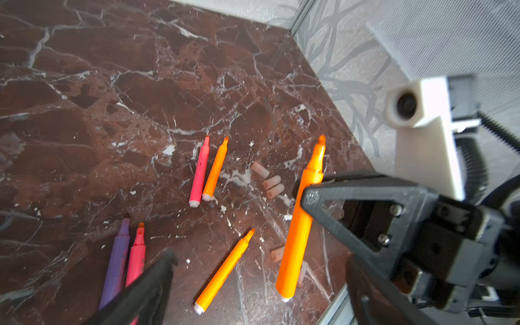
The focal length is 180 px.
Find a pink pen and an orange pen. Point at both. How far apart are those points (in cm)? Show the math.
Pink pen: pixel (197, 186), depth ≈ 27.9 cm
Orange pen: pixel (313, 175), depth ≈ 13.5 cm
Offset across the image ≈ 13.6 cm
Depth offset = 27.9 - 13.5 = 14.4 cm
Total distance = sqrt(offset across the image^2 + depth offset^2) = sqrt(13.6^2 + 14.4^2) = 19.8 cm
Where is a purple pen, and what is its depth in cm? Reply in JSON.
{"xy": [112, 287], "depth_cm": 19.2}
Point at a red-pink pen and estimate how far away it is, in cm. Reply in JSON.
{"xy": [136, 262], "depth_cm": 20.9}
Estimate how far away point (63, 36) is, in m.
0.29
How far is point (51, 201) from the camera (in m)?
0.21
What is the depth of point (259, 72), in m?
0.50
